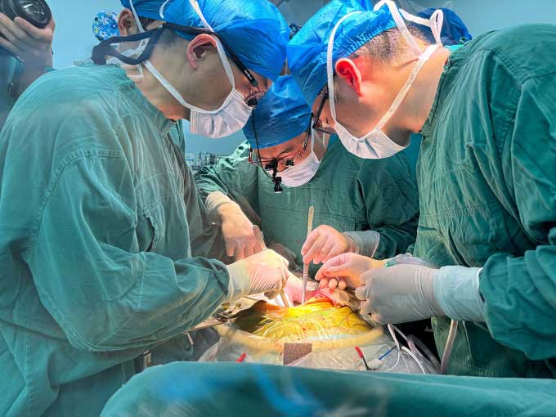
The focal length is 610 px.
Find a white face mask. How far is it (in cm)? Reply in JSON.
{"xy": [303, 168], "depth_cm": 134.0}
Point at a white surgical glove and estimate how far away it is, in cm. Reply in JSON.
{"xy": [420, 293], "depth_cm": 86.7}
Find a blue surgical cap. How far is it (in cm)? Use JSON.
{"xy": [278, 115], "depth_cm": 127.1}
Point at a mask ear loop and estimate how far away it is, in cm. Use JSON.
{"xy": [330, 65], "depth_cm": 92.9}
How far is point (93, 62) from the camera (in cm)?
87.6
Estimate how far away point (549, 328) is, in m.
0.727
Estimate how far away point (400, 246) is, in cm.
126.6
